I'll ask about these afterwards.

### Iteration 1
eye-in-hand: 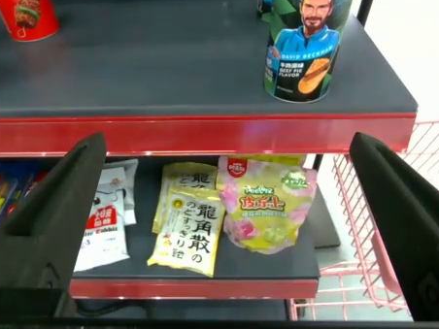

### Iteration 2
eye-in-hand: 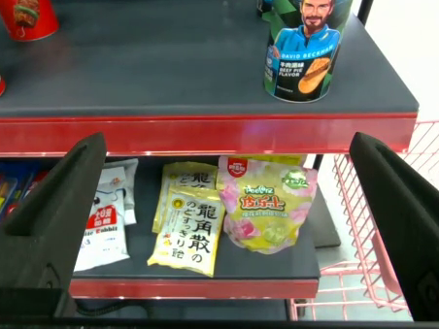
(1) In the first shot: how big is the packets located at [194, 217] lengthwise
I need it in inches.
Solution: 7 inches.
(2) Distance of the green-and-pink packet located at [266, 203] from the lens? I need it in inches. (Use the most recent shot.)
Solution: 24 inches.
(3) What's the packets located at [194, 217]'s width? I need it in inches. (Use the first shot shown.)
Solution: 5 inches.
